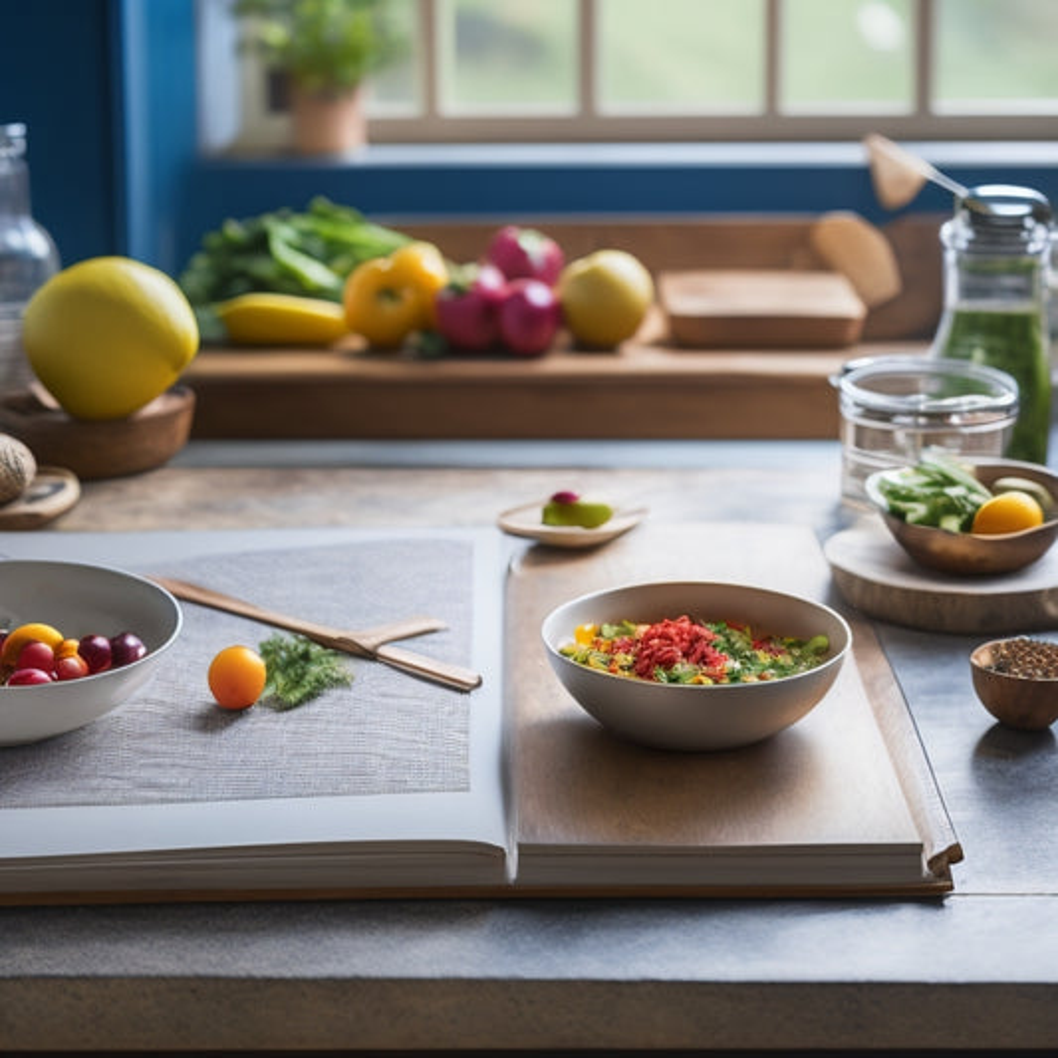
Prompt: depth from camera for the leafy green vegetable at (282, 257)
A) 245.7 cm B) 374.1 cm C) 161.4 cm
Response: A) 245.7 cm

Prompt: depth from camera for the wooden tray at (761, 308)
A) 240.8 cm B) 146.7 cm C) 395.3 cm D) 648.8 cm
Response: A) 240.8 cm

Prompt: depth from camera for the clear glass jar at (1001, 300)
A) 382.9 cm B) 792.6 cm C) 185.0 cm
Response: C) 185.0 cm

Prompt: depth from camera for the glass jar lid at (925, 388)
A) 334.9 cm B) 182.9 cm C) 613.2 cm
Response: B) 182.9 cm

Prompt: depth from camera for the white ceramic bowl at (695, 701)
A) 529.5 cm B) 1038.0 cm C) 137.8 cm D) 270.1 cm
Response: C) 137.8 cm

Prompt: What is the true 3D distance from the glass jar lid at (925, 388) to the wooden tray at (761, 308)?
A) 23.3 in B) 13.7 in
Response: A) 23.3 in

